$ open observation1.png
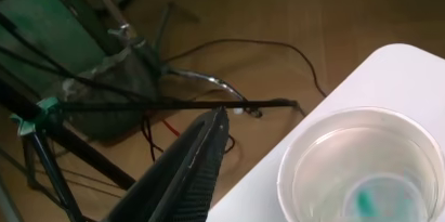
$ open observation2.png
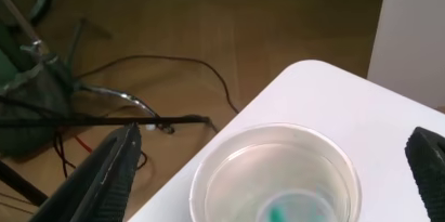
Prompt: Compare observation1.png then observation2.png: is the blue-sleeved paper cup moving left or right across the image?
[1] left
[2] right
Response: [1] left

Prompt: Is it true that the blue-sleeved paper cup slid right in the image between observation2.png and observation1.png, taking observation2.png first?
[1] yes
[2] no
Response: [1] yes

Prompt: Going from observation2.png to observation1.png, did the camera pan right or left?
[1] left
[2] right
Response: [1] left

